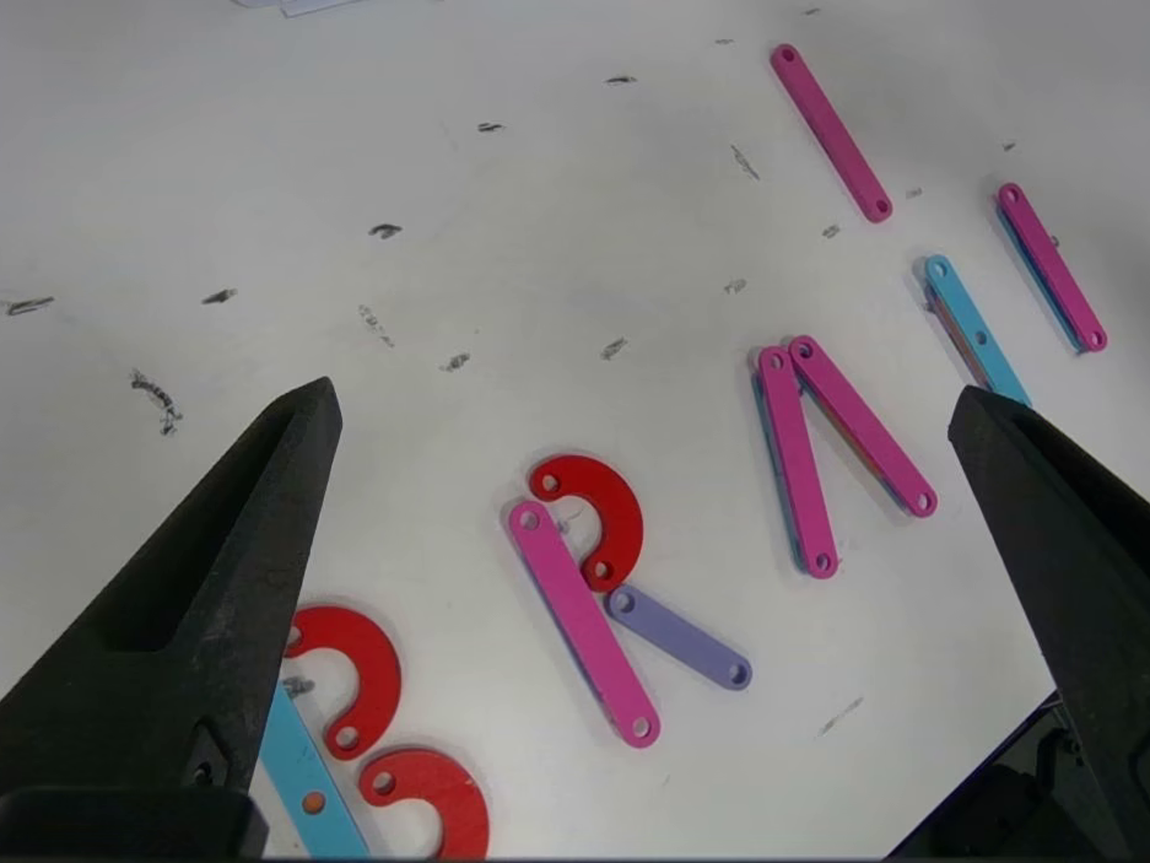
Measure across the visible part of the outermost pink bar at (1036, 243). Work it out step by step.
True span: about 13.0 cm
Endpoints: (1003, 185), (1098, 350)
Apparent span = sqrt((1098 - 1003)^2 + (350 - 185)^2) = 190 px
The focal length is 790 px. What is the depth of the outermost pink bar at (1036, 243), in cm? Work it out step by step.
Depth = focal length * true span / apparent span = 790 * 13.0 / 190 = 54.1 cm
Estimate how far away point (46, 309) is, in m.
0.345
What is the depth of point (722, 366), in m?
0.447
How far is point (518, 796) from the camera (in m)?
0.365
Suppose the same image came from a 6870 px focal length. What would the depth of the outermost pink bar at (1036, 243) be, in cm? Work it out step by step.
Depth = focal length * true span / apparent span = 6870 * 13.0 / 190 = 470.1 cm
